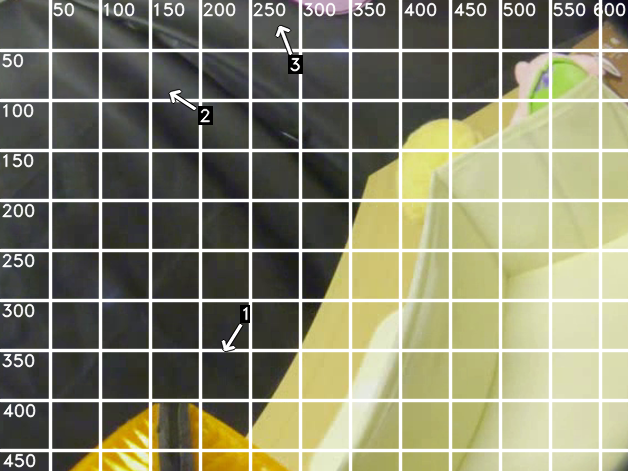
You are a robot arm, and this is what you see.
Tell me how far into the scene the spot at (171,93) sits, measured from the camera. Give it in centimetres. Approximately 80.8 cm
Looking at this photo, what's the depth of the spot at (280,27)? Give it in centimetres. Approximately 78.0 cm
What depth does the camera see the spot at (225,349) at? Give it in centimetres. Approximately 69.4 cm
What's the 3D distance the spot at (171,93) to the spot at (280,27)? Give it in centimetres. Approximately 34.6 cm
